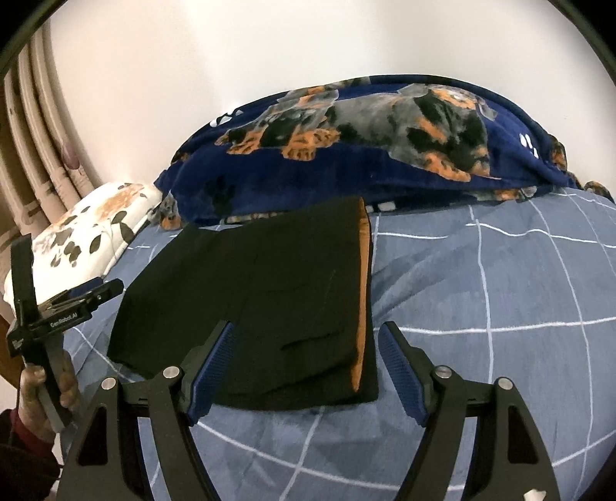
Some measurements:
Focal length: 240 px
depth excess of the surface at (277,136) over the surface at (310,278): 96mm
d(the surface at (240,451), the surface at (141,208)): 607mm
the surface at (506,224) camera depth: 208mm
